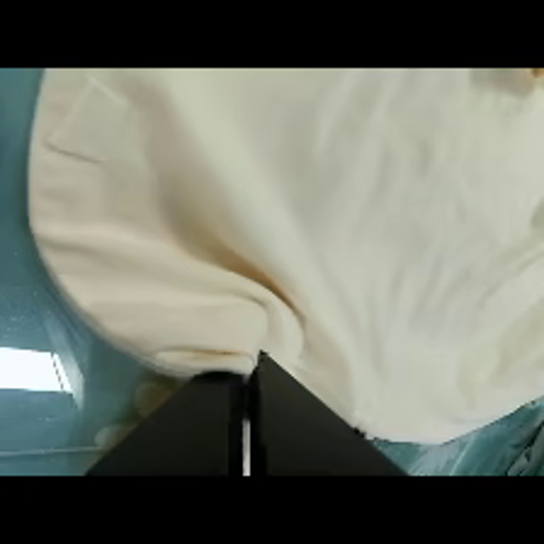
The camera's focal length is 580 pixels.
From the camera, how far is the spot at pixel column 25, row 452? Roughly is fine.
18 centimeters
How far is the spot at pixel column 23, row 452 from me, looking through this camera? Roughly is fine.
18 centimeters
